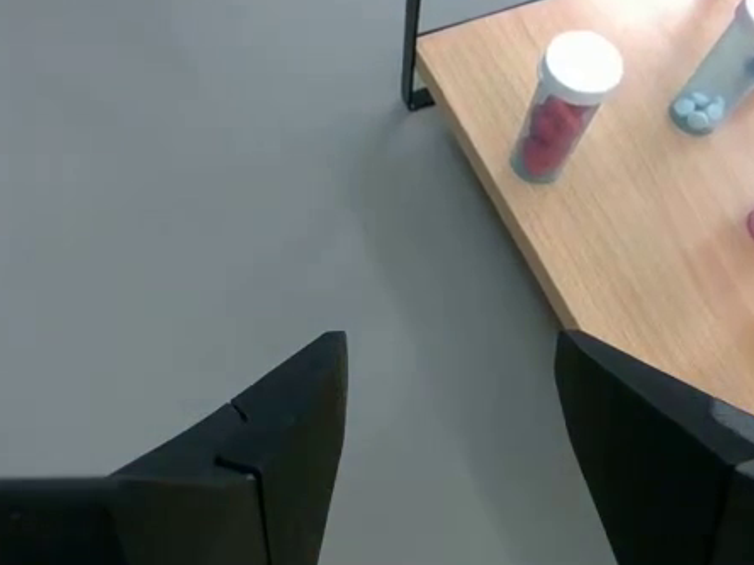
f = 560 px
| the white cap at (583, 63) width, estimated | 2.5 cm |
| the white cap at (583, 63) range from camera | 18.0 cm |
